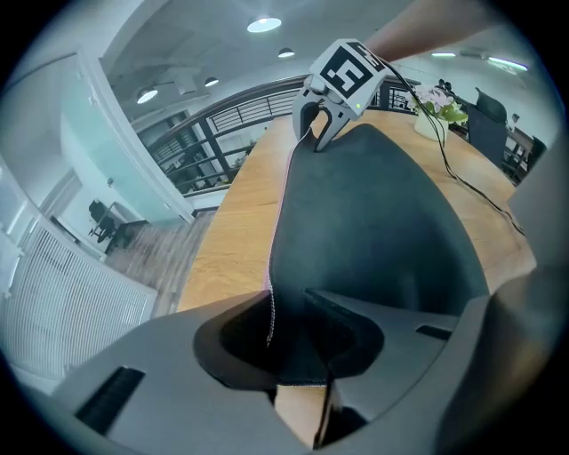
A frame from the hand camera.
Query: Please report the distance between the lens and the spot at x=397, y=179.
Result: 14.3cm
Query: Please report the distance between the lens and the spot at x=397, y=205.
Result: 12.9cm
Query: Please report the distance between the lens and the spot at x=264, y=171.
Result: 27.6cm
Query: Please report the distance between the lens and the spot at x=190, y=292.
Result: 13.7cm
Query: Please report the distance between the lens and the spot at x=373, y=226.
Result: 12.5cm
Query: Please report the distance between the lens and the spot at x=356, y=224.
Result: 12.8cm
